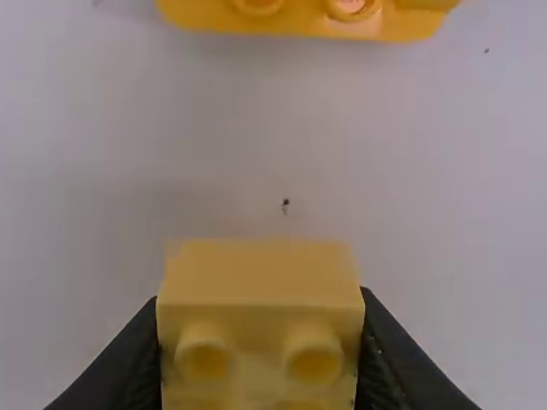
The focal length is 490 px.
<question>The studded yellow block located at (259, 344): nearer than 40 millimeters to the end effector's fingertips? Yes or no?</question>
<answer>yes</answer>
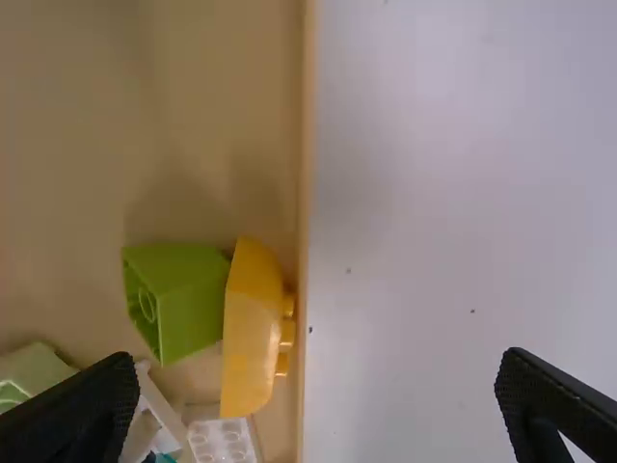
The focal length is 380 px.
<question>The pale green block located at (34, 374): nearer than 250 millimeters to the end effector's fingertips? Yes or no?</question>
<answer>yes</answer>
